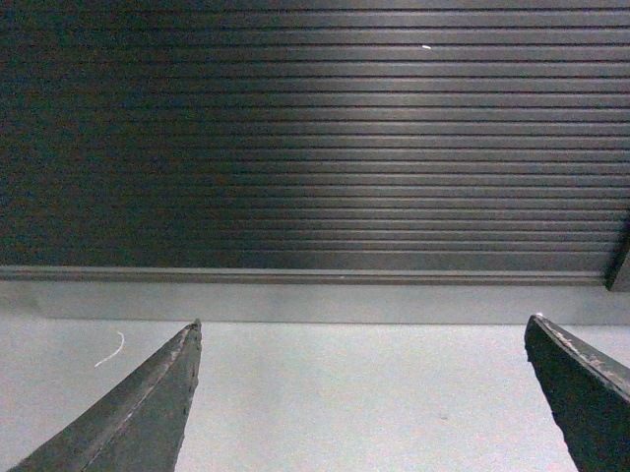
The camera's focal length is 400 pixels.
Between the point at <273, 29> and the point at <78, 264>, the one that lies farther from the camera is the point at <78, 264>.
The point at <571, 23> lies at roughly 584 mm from the camera.
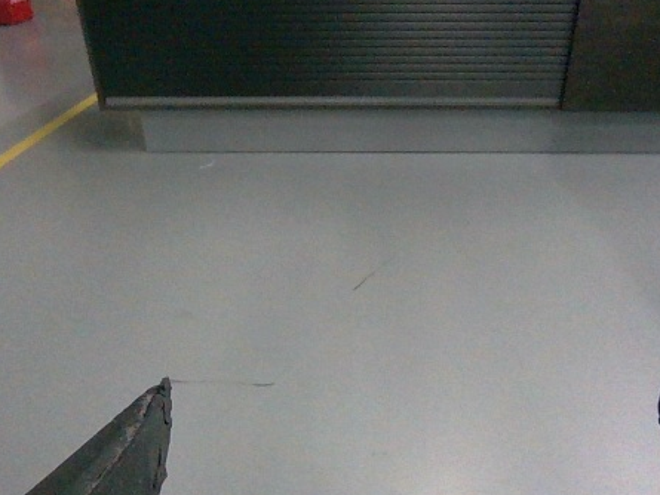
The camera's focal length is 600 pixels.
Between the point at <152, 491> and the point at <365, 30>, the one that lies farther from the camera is the point at <365, 30>.
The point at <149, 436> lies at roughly 90 mm from the camera.
